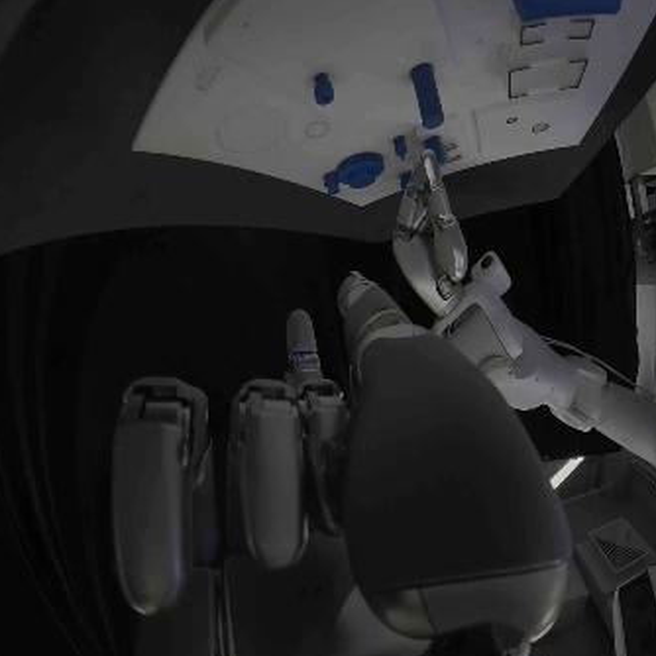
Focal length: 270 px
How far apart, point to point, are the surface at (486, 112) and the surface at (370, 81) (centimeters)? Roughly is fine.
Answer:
14
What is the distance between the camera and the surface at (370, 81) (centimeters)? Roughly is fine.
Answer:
16
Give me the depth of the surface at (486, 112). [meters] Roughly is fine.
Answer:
0.21
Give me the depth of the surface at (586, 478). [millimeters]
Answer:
1654
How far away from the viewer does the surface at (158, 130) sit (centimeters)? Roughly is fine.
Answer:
17
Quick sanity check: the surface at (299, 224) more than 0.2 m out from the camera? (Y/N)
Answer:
Y
